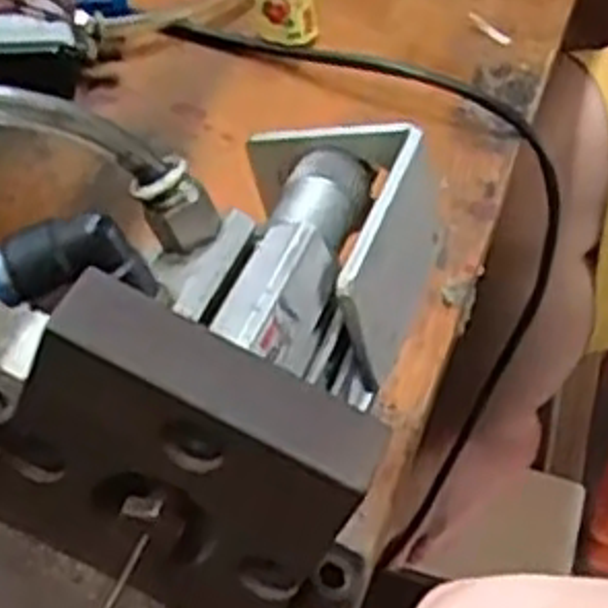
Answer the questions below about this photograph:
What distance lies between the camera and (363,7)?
569 mm

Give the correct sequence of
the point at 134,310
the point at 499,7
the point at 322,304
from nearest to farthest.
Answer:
the point at 134,310 < the point at 322,304 < the point at 499,7

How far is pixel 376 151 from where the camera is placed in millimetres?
341

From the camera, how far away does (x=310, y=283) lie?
0.276 metres

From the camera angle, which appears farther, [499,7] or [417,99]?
[499,7]

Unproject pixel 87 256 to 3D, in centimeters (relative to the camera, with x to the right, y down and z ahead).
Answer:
(-4.5, -1.0, 24.5)

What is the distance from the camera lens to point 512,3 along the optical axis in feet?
1.931

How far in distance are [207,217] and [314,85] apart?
0.817 ft

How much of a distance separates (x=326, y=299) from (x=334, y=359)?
0.016 meters

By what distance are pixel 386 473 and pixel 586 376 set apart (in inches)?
31.59

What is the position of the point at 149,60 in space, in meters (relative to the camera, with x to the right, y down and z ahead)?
(-0.066, -0.104, 0.506)

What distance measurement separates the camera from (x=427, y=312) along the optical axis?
0.400 meters

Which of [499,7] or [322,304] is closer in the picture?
[322,304]

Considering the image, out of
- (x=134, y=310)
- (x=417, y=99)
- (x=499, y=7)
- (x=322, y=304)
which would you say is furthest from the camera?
(x=499, y=7)

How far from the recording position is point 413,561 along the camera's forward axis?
1006mm

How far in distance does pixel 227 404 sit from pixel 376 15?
37.5cm

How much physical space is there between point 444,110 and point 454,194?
5.9cm

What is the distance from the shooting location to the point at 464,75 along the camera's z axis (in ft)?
1.723

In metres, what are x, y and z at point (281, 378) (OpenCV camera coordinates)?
(-0.005, 0.015, 0.239)

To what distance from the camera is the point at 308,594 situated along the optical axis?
0.263 m

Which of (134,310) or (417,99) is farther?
(417,99)

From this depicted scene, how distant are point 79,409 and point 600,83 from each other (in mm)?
551

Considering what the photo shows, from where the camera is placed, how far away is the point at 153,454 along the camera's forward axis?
0.240 metres
